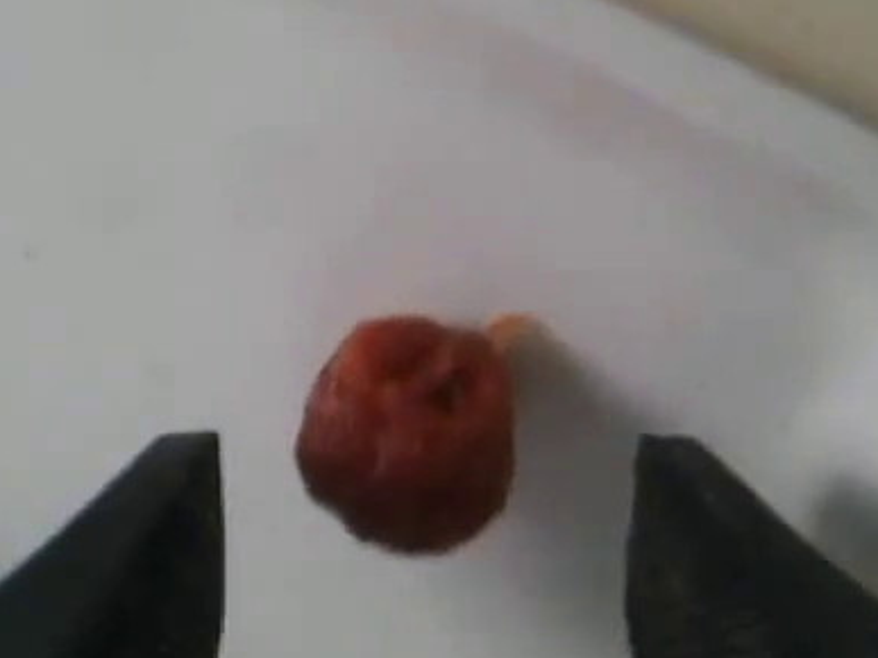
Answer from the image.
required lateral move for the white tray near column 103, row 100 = left
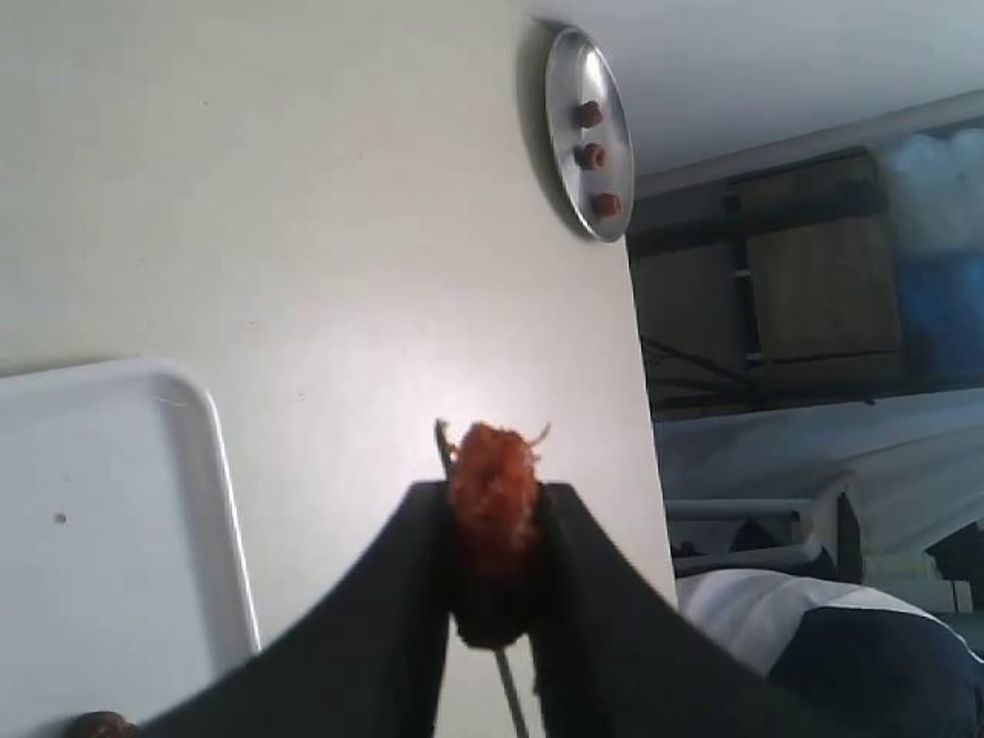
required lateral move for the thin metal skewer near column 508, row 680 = right
